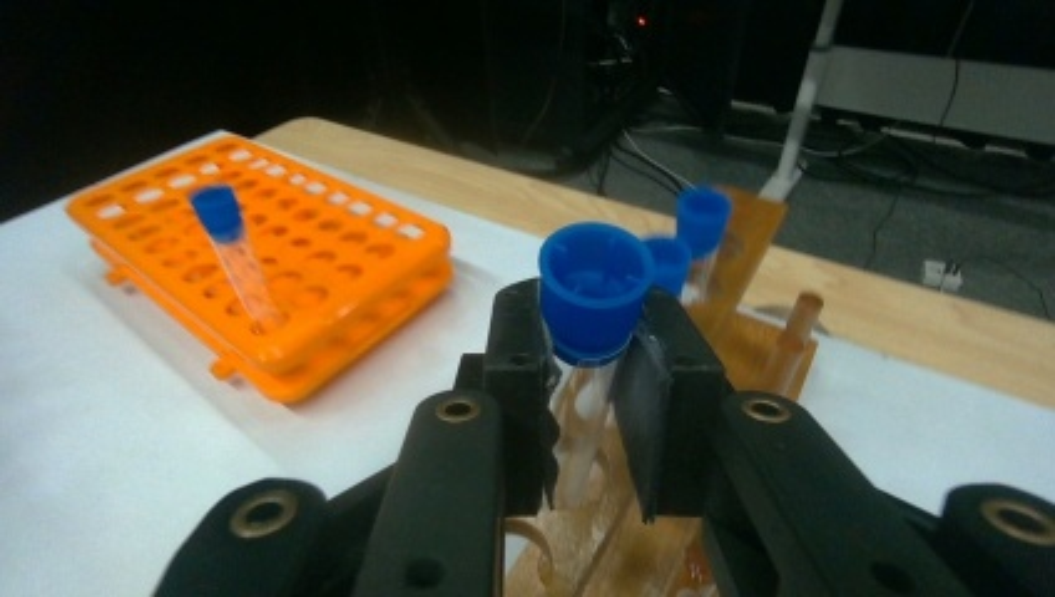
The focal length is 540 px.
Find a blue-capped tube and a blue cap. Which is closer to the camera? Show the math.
Blue-capped tube: pixel (215, 202), depth ≈ 20.2 cm
Blue cap: pixel (595, 259), depth ≈ 7.1 cm
Depths: 7.1 < 20.2
Answer: blue cap
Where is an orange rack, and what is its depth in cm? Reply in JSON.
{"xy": [354, 254], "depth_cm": 28.9}
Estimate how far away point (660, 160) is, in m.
1.750
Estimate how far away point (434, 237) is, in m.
0.298
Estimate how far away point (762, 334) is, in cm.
27.4
